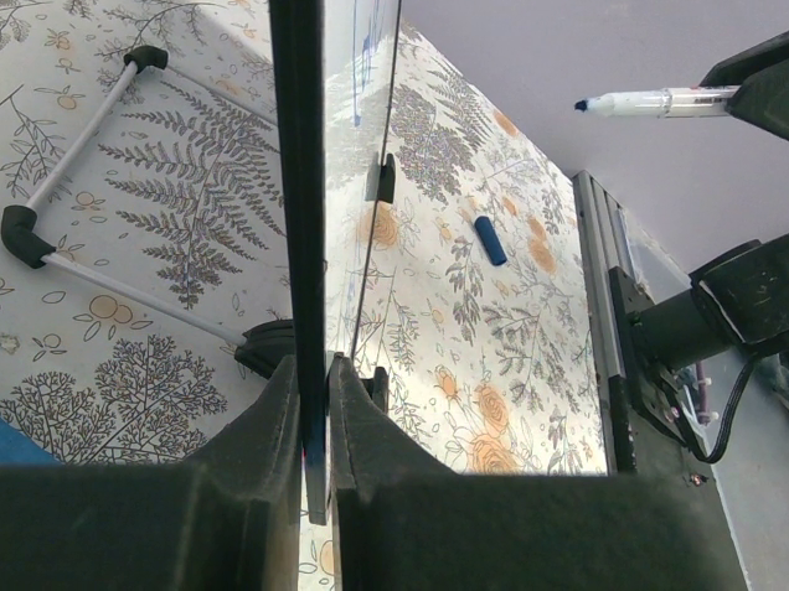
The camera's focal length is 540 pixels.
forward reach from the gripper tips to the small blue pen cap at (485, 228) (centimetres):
24.7
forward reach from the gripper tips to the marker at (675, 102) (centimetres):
9.0
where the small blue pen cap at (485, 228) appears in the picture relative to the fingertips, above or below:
above
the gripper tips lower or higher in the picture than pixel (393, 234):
lower
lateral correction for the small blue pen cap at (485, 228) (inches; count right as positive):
5.3
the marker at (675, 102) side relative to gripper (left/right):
right
